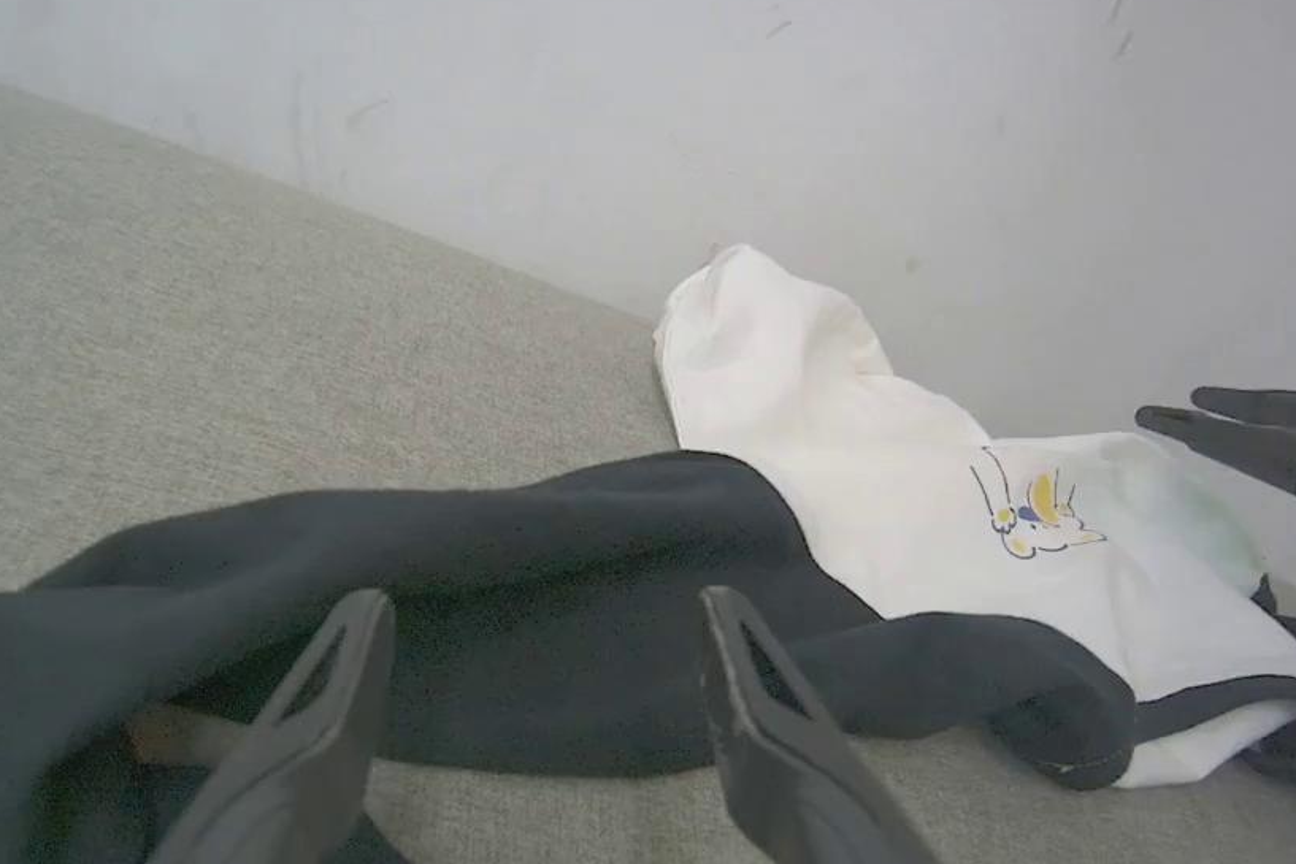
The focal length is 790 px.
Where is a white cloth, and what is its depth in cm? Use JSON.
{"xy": [1058, 531], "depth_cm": 29.6}
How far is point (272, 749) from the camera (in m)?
0.078
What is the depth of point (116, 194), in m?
0.273
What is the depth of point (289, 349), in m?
0.240
